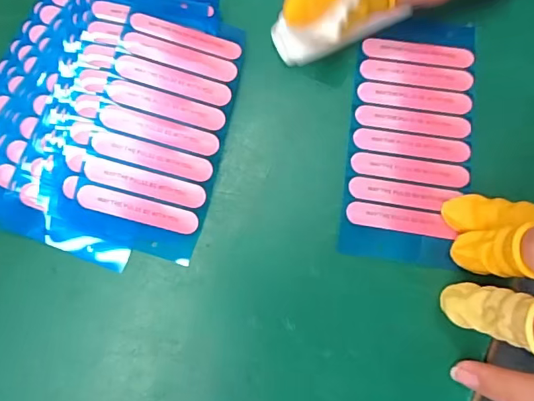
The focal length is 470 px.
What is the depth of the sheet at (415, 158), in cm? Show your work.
Edges: (426, 18), (399, 261)
Physical span ≈ 11.3 cm
Apparent span = sqrt((426 - 399)^2 + (261 - 18)^2) = 244 px
Distance = focal length * physical span / apparent span = 470 * 11.3 / 244 = 21.8 cm
